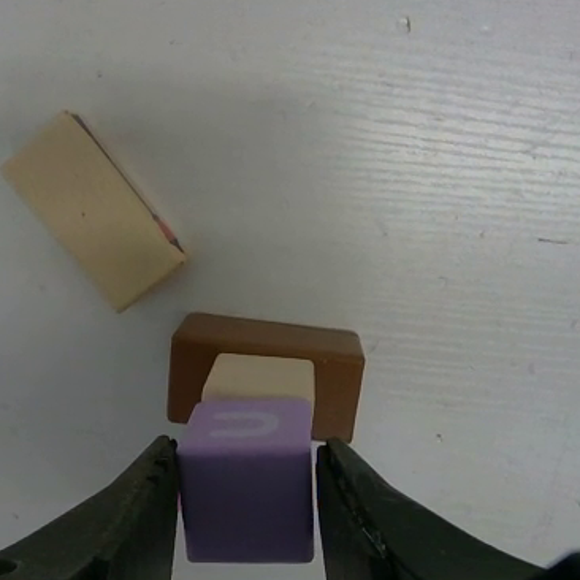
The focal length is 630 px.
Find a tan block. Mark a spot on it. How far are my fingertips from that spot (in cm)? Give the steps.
Where the fingertips would meet: pixel (246, 449), depth ≈ 14.9 cm
Tan block: pixel (92, 208), depth ≈ 19.6 cm
Forward = object depth - fingertip depth = 19.6 - 14.9 = 4.7 cm
Right of the fingertips ≈ -4.9 cm
Down from the fingertips ≈ -6.8 cm
Distance = √(forward² + right² + down²) = √(4.7² + (-4.9)² + (-6.8)²) = 9.6 cm
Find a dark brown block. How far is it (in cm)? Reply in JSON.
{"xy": [338, 389], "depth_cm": 19.1}
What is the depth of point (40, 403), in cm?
23.4
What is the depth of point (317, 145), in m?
0.199
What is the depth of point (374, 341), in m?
0.216
